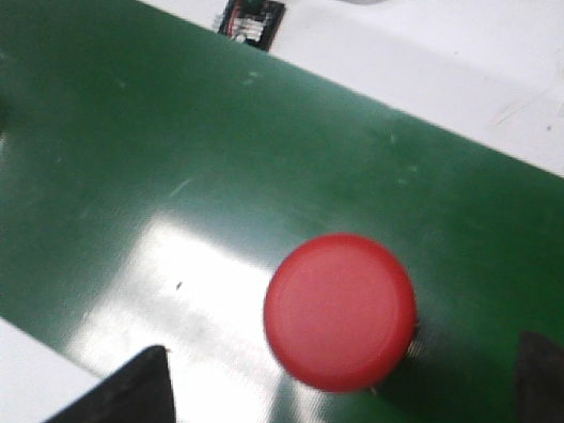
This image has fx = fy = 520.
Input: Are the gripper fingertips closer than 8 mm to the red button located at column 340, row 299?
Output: no
